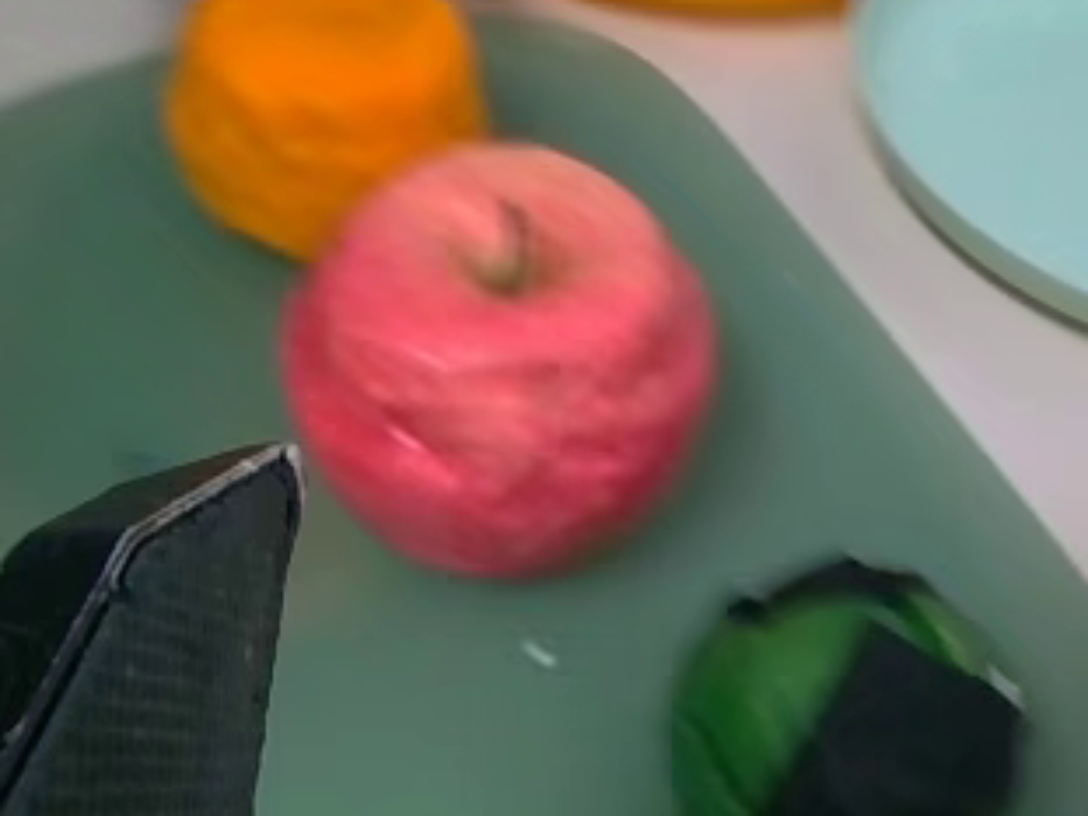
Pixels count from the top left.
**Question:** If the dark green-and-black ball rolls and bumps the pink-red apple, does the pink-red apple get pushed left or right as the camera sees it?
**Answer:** left

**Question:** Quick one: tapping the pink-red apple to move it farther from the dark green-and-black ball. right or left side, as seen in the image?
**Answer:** right

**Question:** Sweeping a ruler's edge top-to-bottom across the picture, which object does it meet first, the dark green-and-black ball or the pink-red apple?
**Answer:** the pink-red apple

